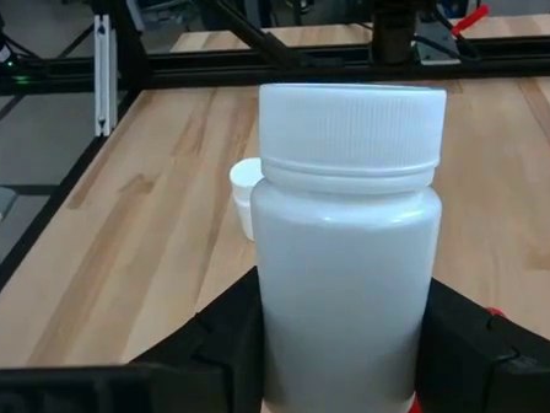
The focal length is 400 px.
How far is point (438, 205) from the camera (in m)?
0.07
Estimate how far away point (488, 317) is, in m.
0.07
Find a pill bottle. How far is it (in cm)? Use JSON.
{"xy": [350, 246], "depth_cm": 6.5}
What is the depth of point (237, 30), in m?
0.51
